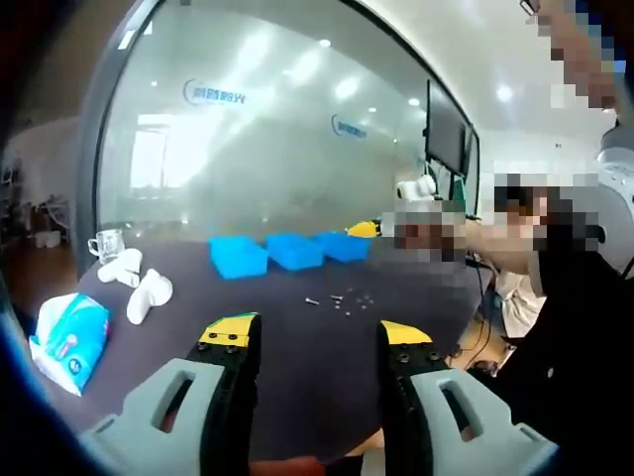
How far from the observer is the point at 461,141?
39.21 inches

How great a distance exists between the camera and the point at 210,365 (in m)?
0.061

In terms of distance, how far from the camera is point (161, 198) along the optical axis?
0.534 meters

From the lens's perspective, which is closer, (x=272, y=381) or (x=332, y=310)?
(x=272, y=381)

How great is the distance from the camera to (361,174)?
1.053 m

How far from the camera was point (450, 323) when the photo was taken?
304 mm

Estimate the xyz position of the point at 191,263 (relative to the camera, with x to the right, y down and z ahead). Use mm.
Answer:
(-335, 84, 462)

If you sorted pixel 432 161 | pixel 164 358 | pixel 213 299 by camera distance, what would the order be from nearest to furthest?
pixel 164 358
pixel 213 299
pixel 432 161

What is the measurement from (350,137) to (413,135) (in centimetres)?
66.8

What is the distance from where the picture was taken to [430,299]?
400 mm

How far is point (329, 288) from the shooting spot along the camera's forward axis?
440 mm

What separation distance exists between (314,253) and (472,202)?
3187 millimetres

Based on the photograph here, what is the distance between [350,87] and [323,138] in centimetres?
35.0

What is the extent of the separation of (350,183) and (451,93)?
1985 mm

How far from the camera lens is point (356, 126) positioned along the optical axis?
96.5cm

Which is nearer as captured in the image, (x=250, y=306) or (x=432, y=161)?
(x=250, y=306)

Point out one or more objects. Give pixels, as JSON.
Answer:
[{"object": "soft blue tissue pack", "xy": [67, 337]}]

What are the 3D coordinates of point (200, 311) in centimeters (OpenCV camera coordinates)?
(-19.5, 13.1, 27.8)
